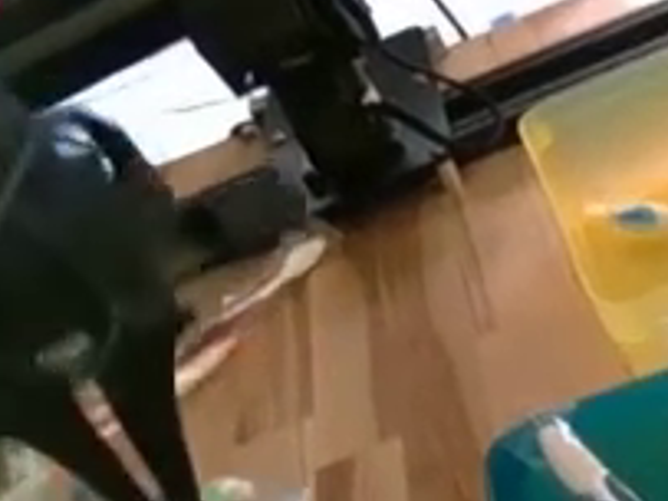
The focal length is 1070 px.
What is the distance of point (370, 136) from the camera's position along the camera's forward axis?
67.4 cm

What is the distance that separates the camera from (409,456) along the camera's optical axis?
1.604ft

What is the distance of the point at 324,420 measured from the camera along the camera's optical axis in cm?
53.9

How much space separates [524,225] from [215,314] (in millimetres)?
190

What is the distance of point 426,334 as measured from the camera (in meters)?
0.557

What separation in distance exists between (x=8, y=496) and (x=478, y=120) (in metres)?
0.343

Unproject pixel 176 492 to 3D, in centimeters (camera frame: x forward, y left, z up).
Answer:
(38.3, 5.2, -8.3)

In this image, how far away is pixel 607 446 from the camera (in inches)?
13.88

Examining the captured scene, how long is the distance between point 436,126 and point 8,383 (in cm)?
38.2

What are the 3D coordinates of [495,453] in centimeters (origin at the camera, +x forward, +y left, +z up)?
(36.4, -5.5, -7.0)

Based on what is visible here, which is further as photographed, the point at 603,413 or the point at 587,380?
the point at 587,380

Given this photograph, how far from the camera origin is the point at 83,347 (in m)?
0.350

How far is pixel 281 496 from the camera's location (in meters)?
0.508

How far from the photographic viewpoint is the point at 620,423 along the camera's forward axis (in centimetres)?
35.4

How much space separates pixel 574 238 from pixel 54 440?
0.241m

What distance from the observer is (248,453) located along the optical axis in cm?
54.7

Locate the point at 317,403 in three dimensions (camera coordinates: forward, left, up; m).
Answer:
(0.553, 0.007, -0.077)

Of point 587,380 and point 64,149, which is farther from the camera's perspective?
point 587,380

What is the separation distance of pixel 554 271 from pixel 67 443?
10.80 inches

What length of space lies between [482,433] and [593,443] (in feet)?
0.415
